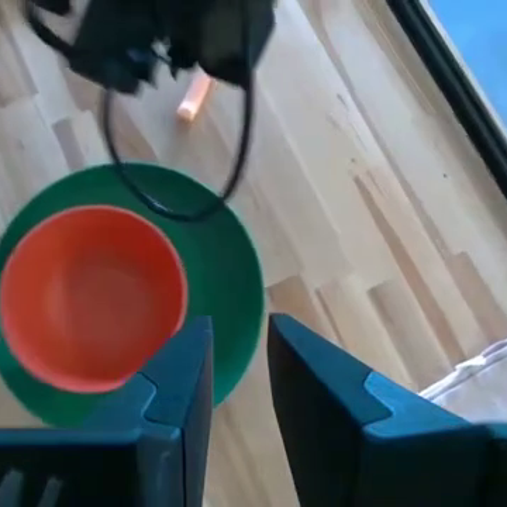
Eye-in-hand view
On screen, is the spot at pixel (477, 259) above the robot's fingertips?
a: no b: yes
b
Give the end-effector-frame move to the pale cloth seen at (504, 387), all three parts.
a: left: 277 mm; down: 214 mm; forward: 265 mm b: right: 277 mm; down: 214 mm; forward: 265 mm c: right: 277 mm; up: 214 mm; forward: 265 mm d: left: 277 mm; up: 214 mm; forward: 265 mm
b
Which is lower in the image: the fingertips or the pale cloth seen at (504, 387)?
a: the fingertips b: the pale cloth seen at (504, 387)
b
